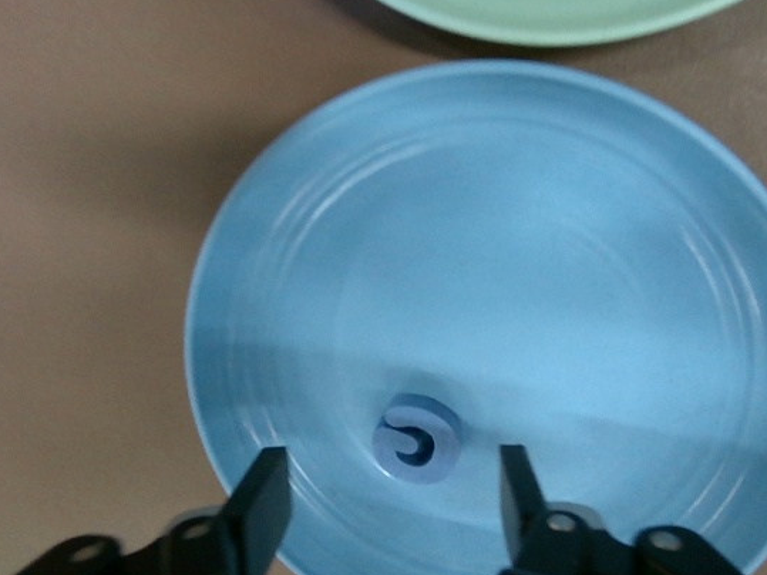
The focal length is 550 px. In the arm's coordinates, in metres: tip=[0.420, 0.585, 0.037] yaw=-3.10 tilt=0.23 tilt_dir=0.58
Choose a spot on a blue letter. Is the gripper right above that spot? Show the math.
Blue letter: at (416, 437)
Going straight down, the gripper lands at: (417, 414)
Gap right in the picture ≈ 0.000 m
Gap up in the picture ≈ -0.010 m
Picture right, in the arm's axes = (cos(yaw), sin(yaw)) = (cos(-3.10), sin(-3.10)) = (-0.999, -0.042)
Picture up, in the arm's axes = (-sin(yaw), cos(yaw)) = (0.042, -0.999)
Move = gap right * picture right + gap up * picture up = 0.000 * (-0.999, -0.042) + (-0.010) * (0.042, -0.999) = (0.000, 0.010) m
New position = tip + move = (0.420, 0.585) + (0.000, 0.010) = (0.420, 0.595) m
Length of the move = sqrt(0.000^2 + 0.010^2) = 0.010 m
Lined up (within 0.02 m)? 0.010 < 0.02, so yes
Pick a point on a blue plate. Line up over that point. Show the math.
Blue plate: at (656, 279)
Going straight down, the gripper lands at: (417, 414)
Gap right in the picture ≈ 0.078 m
Gap up in the picture ≈ 0.050 m
Picture right, in the arm's axes = (cos(yaw), sin(yaw)) = (cos(-3.10), sin(-3.10)) = (-0.999, -0.042)
Picture up, in the arm's axes = (-sin(yaw), cos(yaw)) = (0.042, -0.999)
Move = gap right * picture right + gap up * picture up = 0.078 * (-0.999, -0.042) + 0.050 * (0.042, -0.999) = (-0.076, -0.053) m
New position = tip + move = (0.420, 0.585) + (-0.076, -0.053) = (0.344, 0.532) m
Length of the move = sqrt((-0.076)^2 + (-0.053)^2) = 0.093 m
Already lined up (within 0.02 m)? 0.093 >= 0.02, so no
